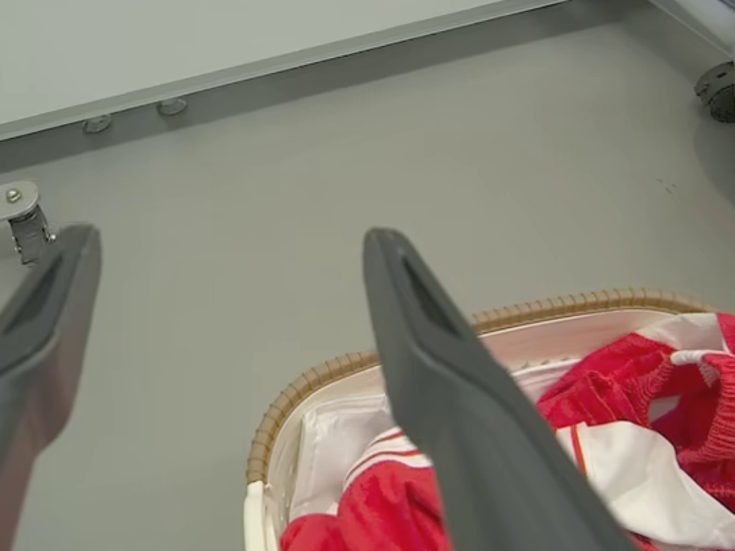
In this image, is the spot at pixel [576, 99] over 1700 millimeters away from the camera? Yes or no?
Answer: no
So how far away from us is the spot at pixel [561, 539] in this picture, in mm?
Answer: 69 millimeters
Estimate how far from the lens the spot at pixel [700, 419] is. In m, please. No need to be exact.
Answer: 0.38 meters
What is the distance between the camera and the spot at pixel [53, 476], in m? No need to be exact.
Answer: 0.49 meters
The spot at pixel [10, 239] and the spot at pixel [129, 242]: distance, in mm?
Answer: 128 millimeters
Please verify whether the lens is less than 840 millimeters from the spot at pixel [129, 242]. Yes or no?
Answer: yes
